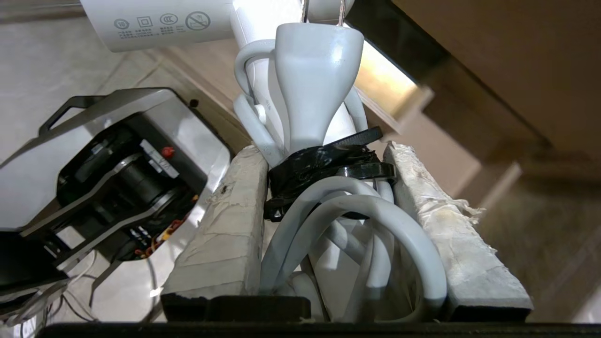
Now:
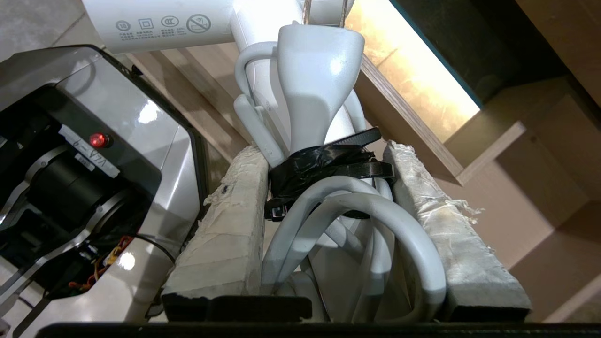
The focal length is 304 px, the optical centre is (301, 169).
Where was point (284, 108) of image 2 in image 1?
moved
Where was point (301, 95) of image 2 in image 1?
moved
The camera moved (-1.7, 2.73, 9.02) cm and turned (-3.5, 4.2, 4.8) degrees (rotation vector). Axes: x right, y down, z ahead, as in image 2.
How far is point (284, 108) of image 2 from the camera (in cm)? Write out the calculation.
In image 1: it moved, so can't triangulate
Estimated depth ≈ 11.8 cm
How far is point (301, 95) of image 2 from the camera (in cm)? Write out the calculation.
In image 1: it moved, so can't triangulate
Estimated depth ≈ 10.9 cm
